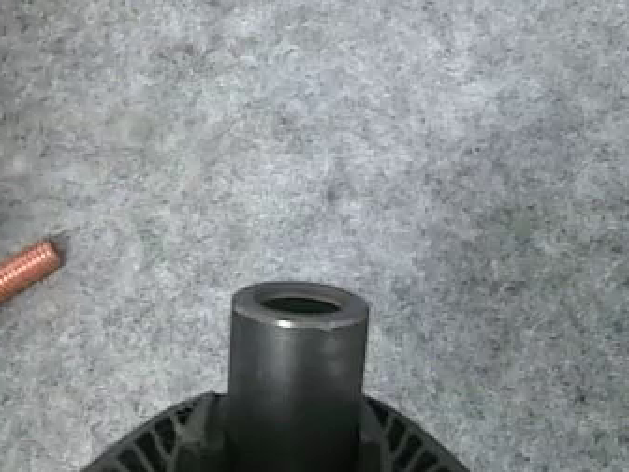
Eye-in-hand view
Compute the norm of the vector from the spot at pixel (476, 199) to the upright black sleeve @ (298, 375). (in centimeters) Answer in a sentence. Going straight from the spot at pixel (476, 199) to the upright black sleeve @ (298, 375) covers 11.6 centimeters.
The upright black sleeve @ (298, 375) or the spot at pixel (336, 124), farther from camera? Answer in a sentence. Checking the upright black sleeve @ (298, 375) against the spot at pixel (336, 124), the farther from the camera turns out to be the spot at pixel (336, 124).
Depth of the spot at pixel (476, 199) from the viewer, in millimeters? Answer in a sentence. In camera coordinates, the spot at pixel (476, 199) has a depth of 219 millimeters.
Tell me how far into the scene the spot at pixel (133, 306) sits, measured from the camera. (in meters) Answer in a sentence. Along the camera's viewing axis, the spot at pixel (133, 306) is 0.232 meters out.
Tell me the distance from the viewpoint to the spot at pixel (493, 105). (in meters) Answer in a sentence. The spot at pixel (493, 105) is at a depth of 0.226 meters.
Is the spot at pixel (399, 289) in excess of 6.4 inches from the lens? Yes.
